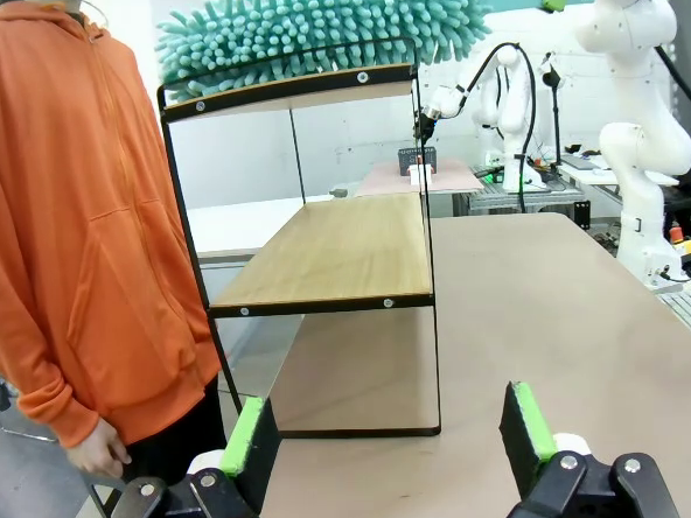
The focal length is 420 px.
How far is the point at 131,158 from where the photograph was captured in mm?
573

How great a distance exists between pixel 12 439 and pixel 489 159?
3054 millimetres

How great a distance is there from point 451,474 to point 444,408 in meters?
0.095

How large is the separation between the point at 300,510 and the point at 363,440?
10.5cm

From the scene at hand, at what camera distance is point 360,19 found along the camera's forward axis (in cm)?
29.2

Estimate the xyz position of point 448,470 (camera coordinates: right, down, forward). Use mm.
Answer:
(95, 195, 348)

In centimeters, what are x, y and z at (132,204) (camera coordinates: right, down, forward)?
(-31.5, -8.2, 56.8)

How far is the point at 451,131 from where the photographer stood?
3301 millimetres

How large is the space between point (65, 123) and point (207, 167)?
1.784 meters

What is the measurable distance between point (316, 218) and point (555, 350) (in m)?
0.380

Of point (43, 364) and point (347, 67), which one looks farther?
point (43, 364)

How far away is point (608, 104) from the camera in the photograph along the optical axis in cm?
306.5

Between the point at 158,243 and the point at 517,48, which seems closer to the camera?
the point at 158,243

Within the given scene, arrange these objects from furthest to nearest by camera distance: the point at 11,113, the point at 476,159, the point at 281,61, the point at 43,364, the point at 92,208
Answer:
the point at 476,159
the point at 92,208
the point at 43,364
the point at 11,113
the point at 281,61

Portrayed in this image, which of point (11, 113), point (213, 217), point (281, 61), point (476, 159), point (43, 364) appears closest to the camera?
point (281, 61)

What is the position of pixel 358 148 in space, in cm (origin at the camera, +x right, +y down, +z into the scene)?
(11.4, -95.8, 358.4)

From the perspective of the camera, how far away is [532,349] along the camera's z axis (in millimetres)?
507

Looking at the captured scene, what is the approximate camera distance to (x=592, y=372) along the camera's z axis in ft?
1.433

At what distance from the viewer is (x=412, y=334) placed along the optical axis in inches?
23.15

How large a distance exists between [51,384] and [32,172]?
257mm

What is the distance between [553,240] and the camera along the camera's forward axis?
0.861 m

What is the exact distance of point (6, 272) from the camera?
37.8cm

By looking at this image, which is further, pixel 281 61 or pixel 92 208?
pixel 92 208
